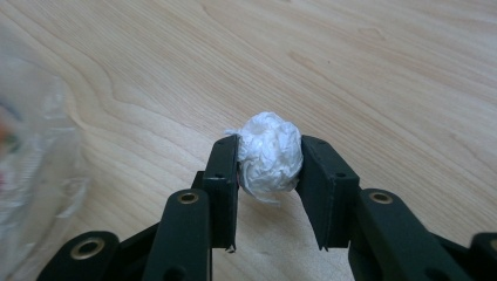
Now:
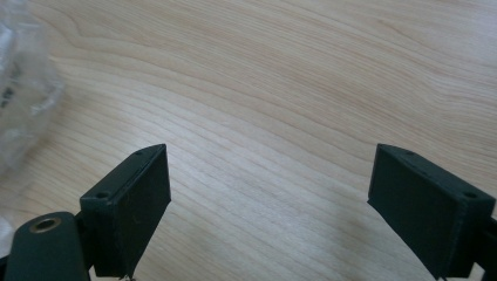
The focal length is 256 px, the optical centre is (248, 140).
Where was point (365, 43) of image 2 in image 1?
[429, 165]
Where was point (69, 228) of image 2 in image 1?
on the gripper
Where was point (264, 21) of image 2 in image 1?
[314, 113]
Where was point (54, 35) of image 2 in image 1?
[87, 94]
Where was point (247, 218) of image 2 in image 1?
out of view
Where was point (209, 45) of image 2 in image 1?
hidden
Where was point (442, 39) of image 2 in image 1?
out of view
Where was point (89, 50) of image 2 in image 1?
[121, 120]
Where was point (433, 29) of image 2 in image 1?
out of view
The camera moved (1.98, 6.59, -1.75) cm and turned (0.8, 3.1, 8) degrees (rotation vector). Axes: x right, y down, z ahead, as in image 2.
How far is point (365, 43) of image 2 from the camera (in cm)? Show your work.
In image 1: (429, 165)
Lens distortion: small
Without the rotation = (429, 165) rotated by (-0.8, -3.1, -8) degrees = (411, 144)
Parallax in y = 144 - 43 = 101 px
Pixels from centre = 144 - 140 = 4 px
Depth = (focal length × move down - pixels from centre × move ahead) / parallax = (256 × 6.59 - 4 × (-1.75)) / 101 = (1687.04 - (-7)) / 101 = 1694.04 / 101 = 16.8 cm
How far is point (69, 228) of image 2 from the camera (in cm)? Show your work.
In image 1: it moves with the camera, so can't triangulate
Depth ≈ 5.7 cm
